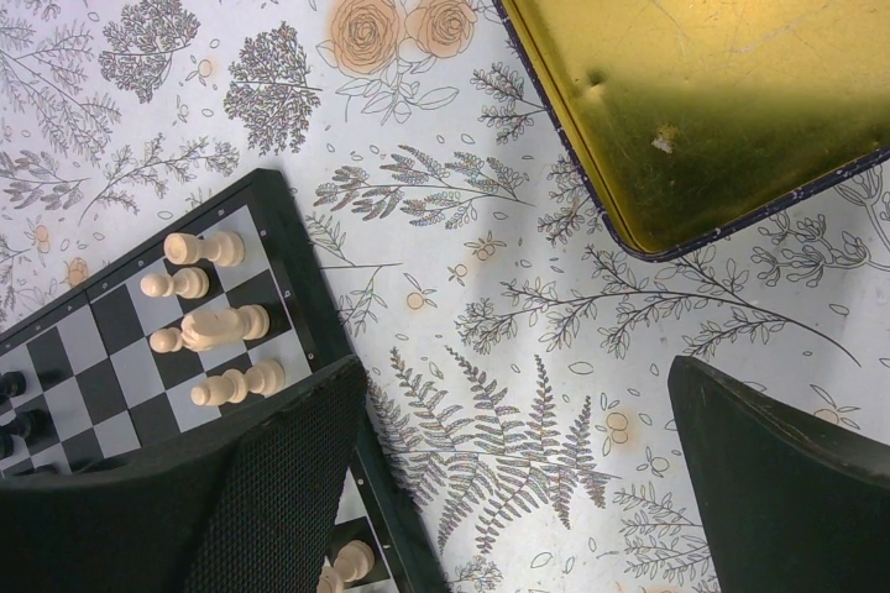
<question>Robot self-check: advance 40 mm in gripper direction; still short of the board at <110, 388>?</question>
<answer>Yes</answer>
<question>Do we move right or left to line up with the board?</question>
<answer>left</answer>
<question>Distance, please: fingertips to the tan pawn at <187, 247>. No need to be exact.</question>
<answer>Roughly 172 mm.</answer>
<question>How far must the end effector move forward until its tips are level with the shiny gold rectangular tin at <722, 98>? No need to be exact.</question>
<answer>Roughly 103 mm ahead of the tips.</answer>
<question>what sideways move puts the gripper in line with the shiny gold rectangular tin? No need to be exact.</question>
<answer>75 mm right.</answer>
